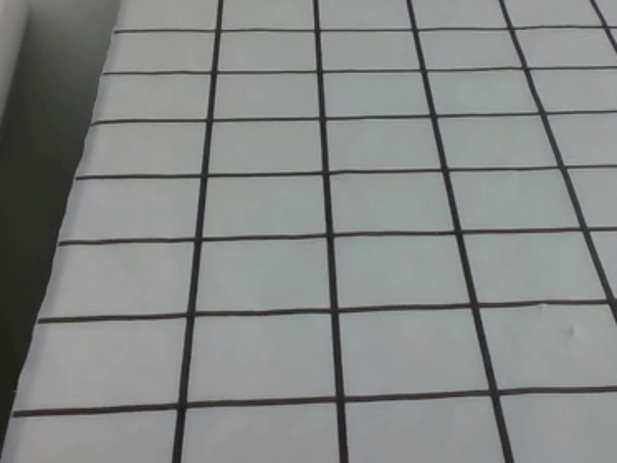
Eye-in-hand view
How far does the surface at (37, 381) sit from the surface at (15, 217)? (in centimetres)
31.5

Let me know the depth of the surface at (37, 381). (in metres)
0.302

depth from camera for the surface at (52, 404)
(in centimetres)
29.6

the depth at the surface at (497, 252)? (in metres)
0.345

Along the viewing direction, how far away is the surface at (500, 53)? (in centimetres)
44.1

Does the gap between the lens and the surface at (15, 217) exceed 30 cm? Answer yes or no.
Yes.

